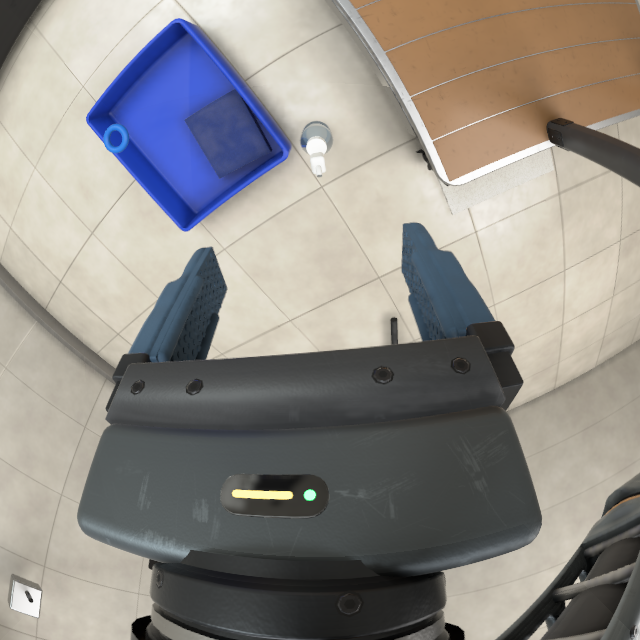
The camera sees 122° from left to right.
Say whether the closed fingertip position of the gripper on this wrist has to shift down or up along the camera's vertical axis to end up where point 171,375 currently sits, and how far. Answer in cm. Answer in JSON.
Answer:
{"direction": "down", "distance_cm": 4.6}

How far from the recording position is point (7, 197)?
0.542 meters

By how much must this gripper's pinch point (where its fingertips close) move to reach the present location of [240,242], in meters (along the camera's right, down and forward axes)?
(-0.198, -0.166, 0.587)

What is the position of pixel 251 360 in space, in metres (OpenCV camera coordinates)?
(-0.016, 0.010, 0.070)

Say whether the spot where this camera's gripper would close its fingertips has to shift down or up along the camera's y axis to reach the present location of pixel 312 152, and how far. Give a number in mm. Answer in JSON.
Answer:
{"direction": "up", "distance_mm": 231}

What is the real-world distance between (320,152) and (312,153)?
0.040 feet

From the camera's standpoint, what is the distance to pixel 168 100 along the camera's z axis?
0.474 metres

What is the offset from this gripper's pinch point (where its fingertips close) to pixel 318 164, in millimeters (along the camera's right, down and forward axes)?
(4, -180, 225)

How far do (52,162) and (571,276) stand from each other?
1.668m

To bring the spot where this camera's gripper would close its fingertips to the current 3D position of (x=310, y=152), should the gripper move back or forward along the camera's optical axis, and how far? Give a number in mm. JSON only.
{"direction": "forward", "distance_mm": 274}

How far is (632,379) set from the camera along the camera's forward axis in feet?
3.219

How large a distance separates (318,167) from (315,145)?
78 mm

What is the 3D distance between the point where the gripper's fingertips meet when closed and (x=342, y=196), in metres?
0.573

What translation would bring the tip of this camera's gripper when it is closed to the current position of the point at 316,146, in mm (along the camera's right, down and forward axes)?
(0, -238, 267)

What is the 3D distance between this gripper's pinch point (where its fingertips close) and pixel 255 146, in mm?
529

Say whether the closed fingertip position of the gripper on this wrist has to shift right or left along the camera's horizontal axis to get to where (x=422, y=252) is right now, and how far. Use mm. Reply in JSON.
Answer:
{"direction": "right", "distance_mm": 47}

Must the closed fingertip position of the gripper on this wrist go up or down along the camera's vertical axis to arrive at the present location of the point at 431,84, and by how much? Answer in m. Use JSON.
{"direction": "up", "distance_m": 0.363}

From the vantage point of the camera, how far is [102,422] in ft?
3.187

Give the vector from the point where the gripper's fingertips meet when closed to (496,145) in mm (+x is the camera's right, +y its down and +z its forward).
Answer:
(339, -297, 285)

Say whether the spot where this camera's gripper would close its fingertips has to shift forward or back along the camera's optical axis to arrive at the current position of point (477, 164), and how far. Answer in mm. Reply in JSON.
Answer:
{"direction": "forward", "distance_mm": 316}
